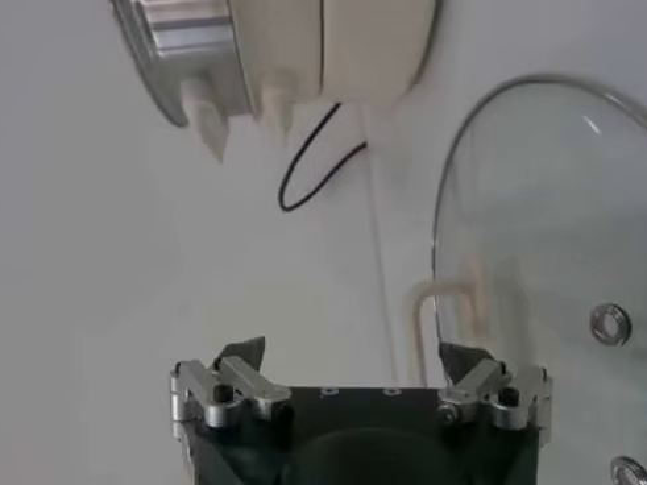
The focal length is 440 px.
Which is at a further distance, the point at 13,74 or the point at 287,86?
the point at 13,74

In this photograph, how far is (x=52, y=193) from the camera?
60.6cm

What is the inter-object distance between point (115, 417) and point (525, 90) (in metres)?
0.617

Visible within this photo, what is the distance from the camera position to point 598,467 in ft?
0.629

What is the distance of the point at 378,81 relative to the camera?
1.133 ft

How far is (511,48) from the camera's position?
233 millimetres

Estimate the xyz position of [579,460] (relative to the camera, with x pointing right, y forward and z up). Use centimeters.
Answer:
(12.5, 20.7, -10.6)

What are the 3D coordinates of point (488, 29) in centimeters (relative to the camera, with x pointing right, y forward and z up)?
(9.7, 25.5, 12.5)

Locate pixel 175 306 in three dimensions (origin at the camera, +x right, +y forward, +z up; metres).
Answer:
(-0.204, 0.602, -0.089)

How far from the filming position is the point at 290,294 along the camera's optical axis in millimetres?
614

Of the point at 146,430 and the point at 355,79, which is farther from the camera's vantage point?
the point at 146,430

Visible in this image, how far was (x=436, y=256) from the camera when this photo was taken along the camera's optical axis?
1.208ft

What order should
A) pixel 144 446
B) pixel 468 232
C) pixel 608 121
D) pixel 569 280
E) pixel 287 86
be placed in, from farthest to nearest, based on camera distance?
pixel 144 446, pixel 287 86, pixel 468 232, pixel 569 280, pixel 608 121

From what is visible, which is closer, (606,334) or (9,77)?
(606,334)

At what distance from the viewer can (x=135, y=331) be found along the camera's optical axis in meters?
0.597

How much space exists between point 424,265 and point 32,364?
1.771 ft

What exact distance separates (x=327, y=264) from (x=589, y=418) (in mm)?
444

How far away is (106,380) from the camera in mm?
589

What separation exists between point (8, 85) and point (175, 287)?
37.3 centimetres

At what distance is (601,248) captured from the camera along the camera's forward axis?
0.178 meters

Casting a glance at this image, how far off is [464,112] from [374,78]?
7.9cm

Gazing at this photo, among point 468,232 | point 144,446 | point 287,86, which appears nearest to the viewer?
point 468,232

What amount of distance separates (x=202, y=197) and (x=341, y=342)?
11.18 inches
